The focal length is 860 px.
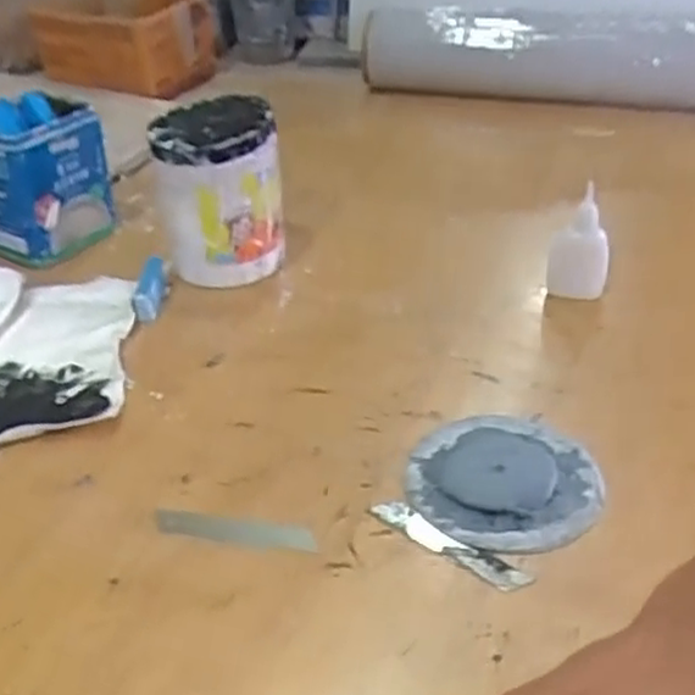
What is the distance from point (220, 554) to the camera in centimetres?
47.8

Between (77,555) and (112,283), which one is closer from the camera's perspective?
(77,555)

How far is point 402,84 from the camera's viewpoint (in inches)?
42.08

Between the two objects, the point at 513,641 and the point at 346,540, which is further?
the point at 346,540

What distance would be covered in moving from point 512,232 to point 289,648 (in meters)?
0.454

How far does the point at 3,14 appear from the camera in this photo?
115.7 cm

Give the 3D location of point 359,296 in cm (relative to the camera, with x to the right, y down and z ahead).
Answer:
(0.8, -3.8, 68.4)

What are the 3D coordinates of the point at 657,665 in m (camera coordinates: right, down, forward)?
(0.077, 0.079, 0.210)

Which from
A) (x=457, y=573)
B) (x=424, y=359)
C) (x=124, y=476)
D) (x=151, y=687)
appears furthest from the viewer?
(x=424, y=359)

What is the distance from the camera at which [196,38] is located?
42.83 inches

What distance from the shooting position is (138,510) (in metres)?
0.503

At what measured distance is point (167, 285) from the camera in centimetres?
72.5

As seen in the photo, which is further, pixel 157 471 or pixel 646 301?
pixel 646 301

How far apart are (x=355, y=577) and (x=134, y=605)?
0.122 meters

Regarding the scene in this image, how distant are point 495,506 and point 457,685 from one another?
0.397ft

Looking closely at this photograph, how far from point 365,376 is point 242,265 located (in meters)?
0.165

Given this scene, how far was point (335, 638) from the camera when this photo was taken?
430 millimetres

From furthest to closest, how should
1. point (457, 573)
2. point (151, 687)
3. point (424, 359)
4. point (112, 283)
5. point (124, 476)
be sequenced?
point (112, 283), point (424, 359), point (124, 476), point (457, 573), point (151, 687)

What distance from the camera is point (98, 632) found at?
43.2 cm

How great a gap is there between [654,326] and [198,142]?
370mm

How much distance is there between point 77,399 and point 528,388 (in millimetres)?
315

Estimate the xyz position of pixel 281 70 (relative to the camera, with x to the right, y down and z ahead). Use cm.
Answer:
(-8.7, -34.7, 113.0)

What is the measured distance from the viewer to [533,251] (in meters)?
0.732
